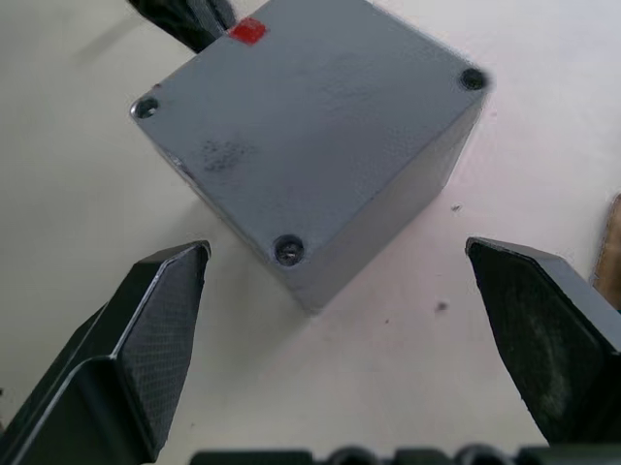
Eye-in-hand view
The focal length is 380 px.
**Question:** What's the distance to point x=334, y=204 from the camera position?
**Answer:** I'd say 0.095 metres.

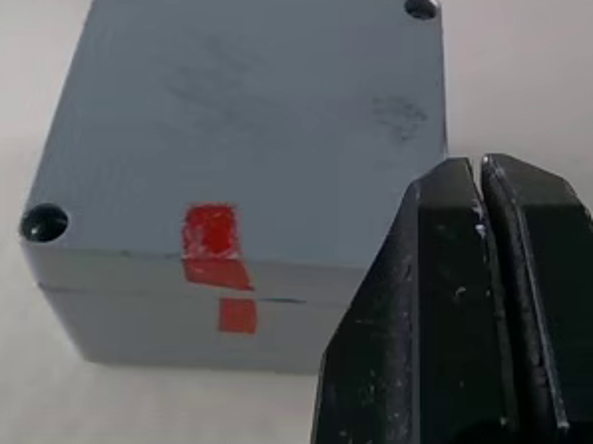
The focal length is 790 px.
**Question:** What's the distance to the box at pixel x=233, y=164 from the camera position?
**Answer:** I'd say 0.151 metres.

